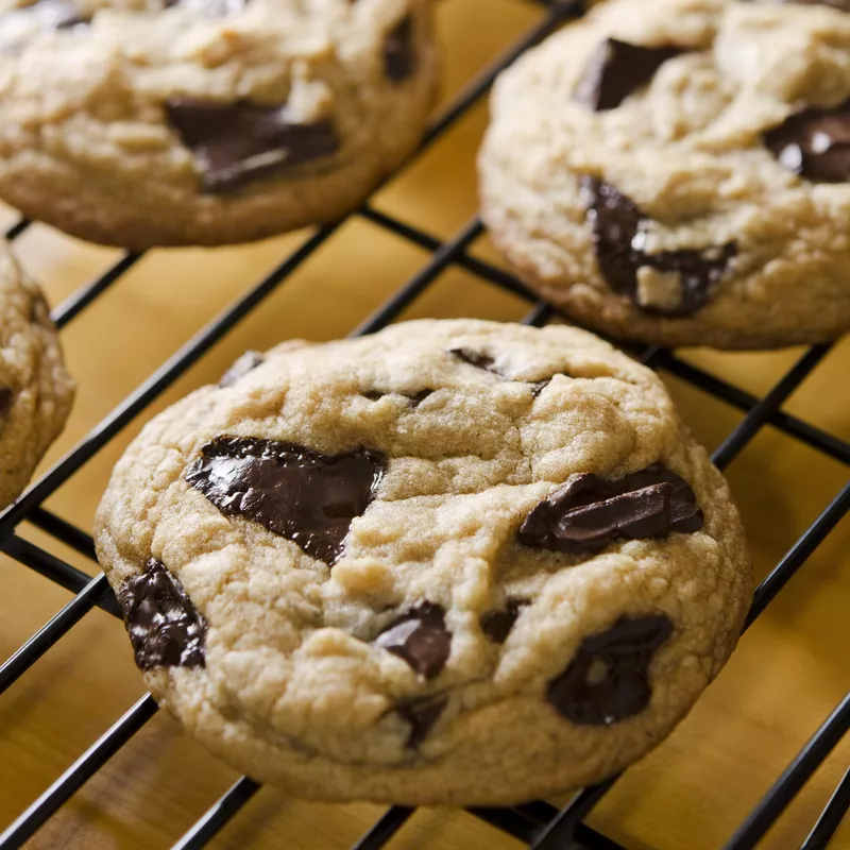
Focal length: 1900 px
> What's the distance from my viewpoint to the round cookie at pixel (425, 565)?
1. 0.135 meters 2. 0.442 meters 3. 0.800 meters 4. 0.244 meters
4. 0.244 meters
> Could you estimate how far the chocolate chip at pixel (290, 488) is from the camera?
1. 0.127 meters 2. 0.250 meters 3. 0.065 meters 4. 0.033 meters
2. 0.250 meters
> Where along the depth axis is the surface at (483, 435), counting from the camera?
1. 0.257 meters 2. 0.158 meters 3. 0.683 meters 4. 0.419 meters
1. 0.257 meters
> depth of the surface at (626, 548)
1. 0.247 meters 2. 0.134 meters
1. 0.247 meters
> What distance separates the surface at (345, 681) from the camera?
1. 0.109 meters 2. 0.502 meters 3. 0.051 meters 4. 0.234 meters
4. 0.234 meters
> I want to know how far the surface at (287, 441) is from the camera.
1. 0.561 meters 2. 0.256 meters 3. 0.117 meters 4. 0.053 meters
2. 0.256 meters
